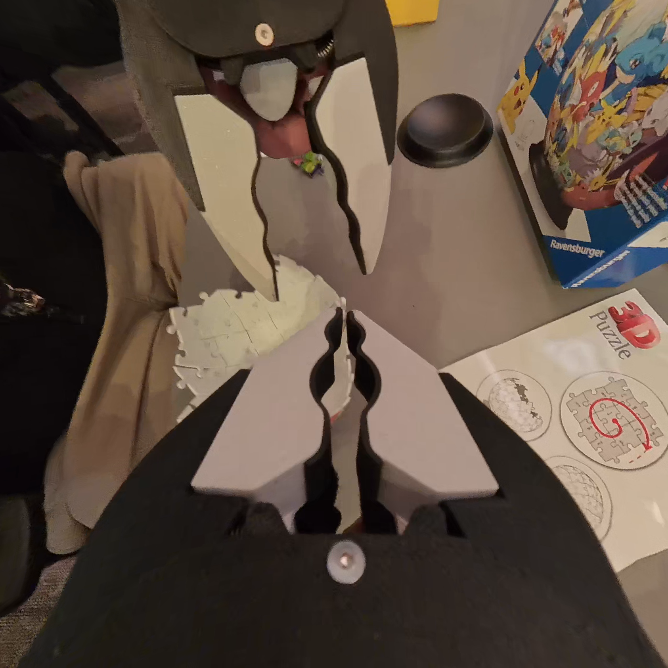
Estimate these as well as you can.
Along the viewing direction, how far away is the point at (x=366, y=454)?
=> The point at (x=366, y=454) sits about 7.1 centimetres away.
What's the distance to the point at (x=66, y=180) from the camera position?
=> Somewhere near 37.4 centimetres.
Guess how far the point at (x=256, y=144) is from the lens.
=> Estimated at 13.6 centimetres.
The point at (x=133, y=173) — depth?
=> Maybe 38.2 centimetres.
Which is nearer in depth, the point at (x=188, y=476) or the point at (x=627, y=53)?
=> Going with the point at (x=188, y=476).
